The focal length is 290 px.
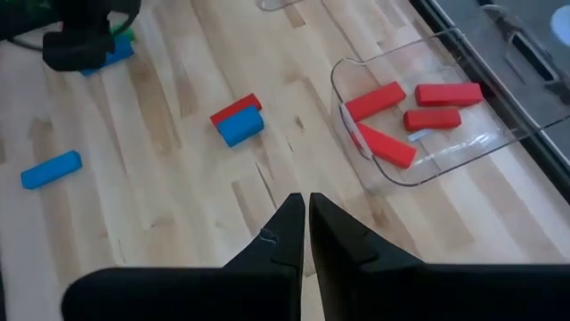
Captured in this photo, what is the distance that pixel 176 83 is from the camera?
0.465 meters

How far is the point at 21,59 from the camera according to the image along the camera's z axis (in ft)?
1.607

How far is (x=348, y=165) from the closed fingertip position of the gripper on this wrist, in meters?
0.313

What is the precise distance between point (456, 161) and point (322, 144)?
0.190 metres

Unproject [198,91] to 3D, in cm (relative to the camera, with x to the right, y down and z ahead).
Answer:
(-13.5, -10.6, 45.8)

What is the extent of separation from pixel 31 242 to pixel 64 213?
5.2 centimetres

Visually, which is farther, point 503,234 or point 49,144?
point 49,144

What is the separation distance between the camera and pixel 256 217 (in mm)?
391

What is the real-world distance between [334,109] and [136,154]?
0.993ft

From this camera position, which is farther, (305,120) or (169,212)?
(305,120)

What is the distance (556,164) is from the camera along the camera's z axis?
38.6cm

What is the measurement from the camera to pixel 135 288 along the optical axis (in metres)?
0.034

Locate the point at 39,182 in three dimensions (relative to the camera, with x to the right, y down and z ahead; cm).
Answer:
(-34.2, 3.4, 40.1)

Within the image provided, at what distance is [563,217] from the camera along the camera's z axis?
0.379 meters

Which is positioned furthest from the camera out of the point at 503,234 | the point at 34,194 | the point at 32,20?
the point at 32,20

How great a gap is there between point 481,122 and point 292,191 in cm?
29.9

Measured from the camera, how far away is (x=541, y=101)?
40.0 centimetres

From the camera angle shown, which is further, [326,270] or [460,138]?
[460,138]

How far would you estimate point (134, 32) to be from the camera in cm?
50.2

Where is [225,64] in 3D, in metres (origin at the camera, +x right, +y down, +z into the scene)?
(-0.095, -0.153, 0.474)

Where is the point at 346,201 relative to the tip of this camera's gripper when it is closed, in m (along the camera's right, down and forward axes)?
(0.076, 0.041, 0.285)

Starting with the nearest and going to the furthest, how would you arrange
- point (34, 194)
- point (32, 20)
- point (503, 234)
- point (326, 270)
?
point (326, 270), point (503, 234), point (34, 194), point (32, 20)

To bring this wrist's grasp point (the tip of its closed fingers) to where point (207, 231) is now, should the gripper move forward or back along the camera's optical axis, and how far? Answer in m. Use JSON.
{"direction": "forward", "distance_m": 0.278}

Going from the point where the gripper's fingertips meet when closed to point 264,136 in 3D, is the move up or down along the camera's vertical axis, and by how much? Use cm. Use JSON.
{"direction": "up", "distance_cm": 5.0}

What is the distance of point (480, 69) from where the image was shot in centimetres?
43.6

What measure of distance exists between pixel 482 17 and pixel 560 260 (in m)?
0.371
